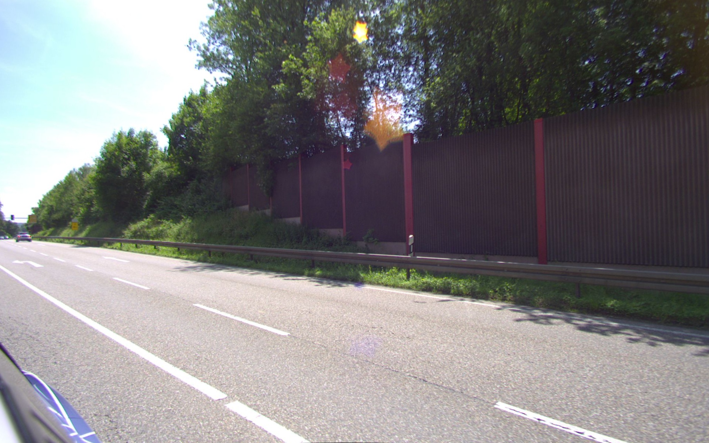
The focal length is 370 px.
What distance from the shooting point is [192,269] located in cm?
1336

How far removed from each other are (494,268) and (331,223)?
8.88 meters

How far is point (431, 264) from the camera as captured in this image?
9.31 m

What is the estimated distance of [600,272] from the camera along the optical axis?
685cm

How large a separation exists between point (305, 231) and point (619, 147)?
484 inches

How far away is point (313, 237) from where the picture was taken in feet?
53.9

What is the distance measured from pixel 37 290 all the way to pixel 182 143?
32.9m

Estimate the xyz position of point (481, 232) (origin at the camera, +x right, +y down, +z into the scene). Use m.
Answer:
(3.74, 0.32, 10.40)

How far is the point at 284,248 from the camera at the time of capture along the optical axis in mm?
16677

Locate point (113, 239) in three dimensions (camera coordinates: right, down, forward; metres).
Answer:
(-22.85, 1.77, 35.71)

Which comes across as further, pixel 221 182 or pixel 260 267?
pixel 221 182

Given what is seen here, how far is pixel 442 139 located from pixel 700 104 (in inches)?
224

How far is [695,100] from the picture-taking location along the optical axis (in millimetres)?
7291

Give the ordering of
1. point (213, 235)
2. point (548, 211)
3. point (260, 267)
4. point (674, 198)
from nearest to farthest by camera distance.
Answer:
point (674, 198), point (548, 211), point (260, 267), point (213, 235)

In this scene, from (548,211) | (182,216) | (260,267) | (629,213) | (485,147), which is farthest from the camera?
(182,216)

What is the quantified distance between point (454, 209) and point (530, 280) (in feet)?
11.0

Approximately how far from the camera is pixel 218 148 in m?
26.4

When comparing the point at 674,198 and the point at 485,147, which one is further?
the point at 485,147

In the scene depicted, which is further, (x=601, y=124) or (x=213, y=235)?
(x=213, y=235)

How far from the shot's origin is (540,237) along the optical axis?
367 inches

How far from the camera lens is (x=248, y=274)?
39.4 feet

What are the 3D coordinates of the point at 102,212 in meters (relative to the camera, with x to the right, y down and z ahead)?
(-28.51, -0.93, 42.61)

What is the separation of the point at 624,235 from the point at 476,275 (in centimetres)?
343
